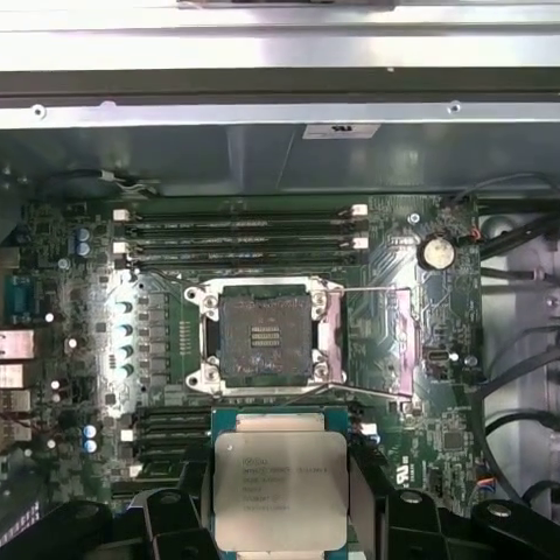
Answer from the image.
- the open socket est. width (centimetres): 9.0
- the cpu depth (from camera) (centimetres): 14.3
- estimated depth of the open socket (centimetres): 29.8
